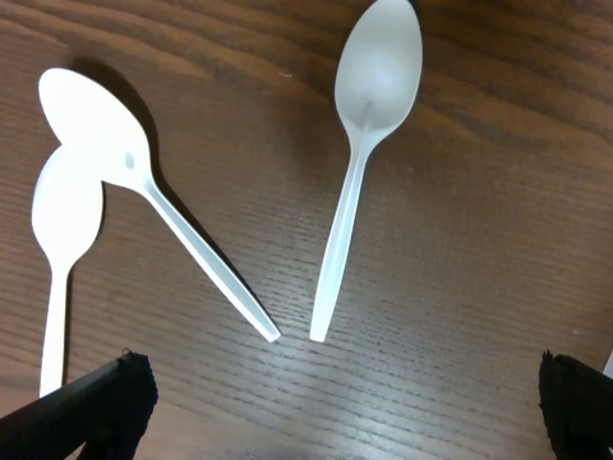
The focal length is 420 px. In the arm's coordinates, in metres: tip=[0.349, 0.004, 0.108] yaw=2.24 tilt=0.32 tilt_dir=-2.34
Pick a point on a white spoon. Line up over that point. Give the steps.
White spoon: at (67, 203)
Where the gripper would land: (349, 265)
Error right in the picture ≈ -0.148 m
Error up in the picture ≈ 0.029 m
Picture right, in the arm's axes = (cos(yaw), sin(yaw)) = (cos(2.24), sin(2.24)) = (-0.620, 0.784)
Picture up, in the arm's axes = (-sin(yaw), cos(yaw)) = (-0.784, -0.620)
Move = error right × picture right + error up × picture up = -0.148 × (-0.620, 0.784) + 0.029 × (-0.784, -0.620) = (0.069, -0.134) m
New position = tip + move = (0.349, 0.004) + (0.069, -0.134) = (0.418, -0.130) m
Length of the move = √(0.069² + (-0.134)²) = 0.151 m
Lined up before moving (within 0.02 m)? 0.151 ≥ 0.02, so no
